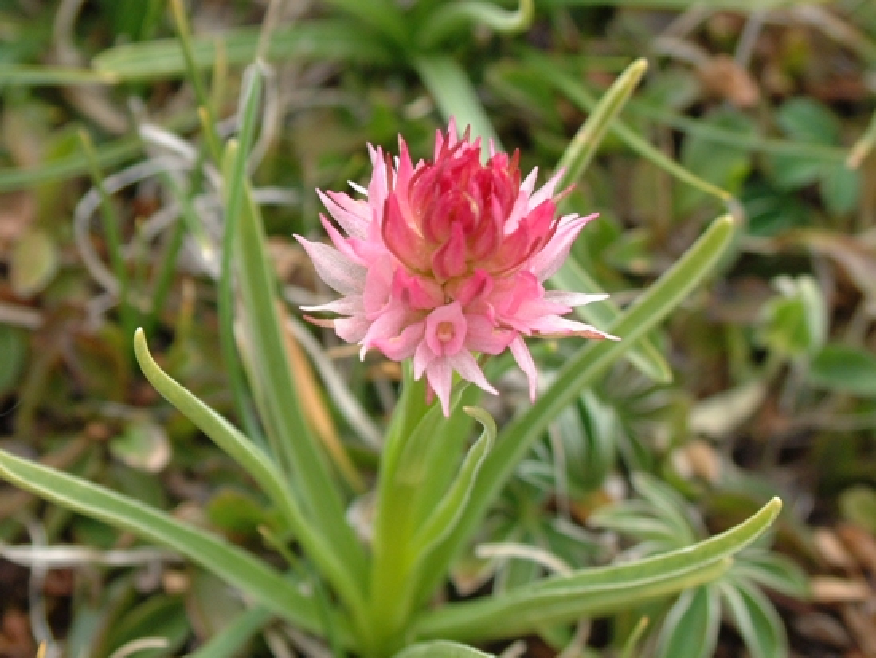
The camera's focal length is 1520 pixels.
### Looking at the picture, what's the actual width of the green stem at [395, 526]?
Approximately 0.3 cm

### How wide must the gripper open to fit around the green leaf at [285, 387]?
Approximately 0.3 cm

